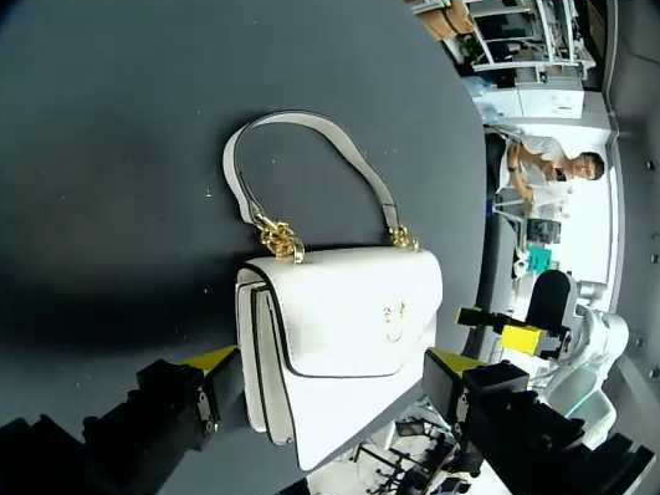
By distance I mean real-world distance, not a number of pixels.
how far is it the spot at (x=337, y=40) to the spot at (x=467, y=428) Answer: Approximately 0.291 meters.
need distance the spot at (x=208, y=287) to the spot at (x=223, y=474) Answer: Approximately 0.165 meters.
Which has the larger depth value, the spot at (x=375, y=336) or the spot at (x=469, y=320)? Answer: The spot at (x=469, y=320).
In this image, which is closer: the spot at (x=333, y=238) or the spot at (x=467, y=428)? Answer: The spot at (x=467, y=428).
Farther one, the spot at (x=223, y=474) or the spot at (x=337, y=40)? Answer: The spot at (x=337, y=40).
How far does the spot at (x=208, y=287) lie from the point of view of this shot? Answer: Approximately 0.142 meters.
